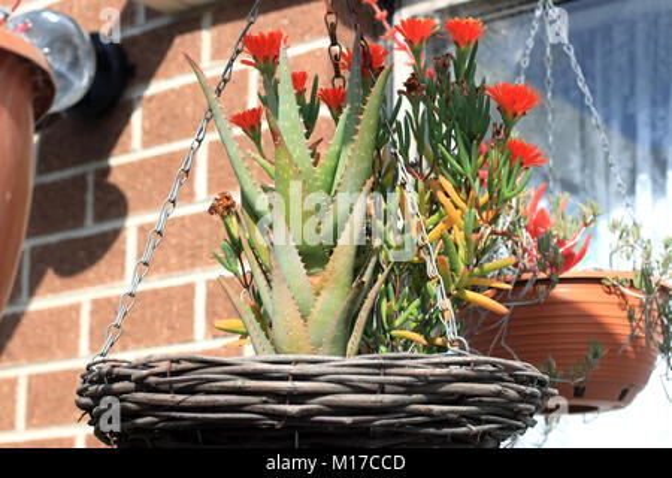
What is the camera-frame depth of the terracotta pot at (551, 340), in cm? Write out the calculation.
Edge pixels: (468, 341), (650, 341)
Real size parallel to the image plane ~ 23.1 cm
Apparent size = 650 - 468 = 182 px
Focal length ~ 1090 px
Distance = focal length * real size / apparent size = 1090 * 23.1 / 182 = 138.3 cm
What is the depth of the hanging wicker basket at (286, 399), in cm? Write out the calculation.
Edge pixels: (75, 399), (548, 399)
Real size parallel to the image plane ~ 38.2 cm
Apparent size = 548 - 75 = 473 px
Distance = focal length * real size / apparent size = 1090 * 38.2 / 473 = 88.0 cm
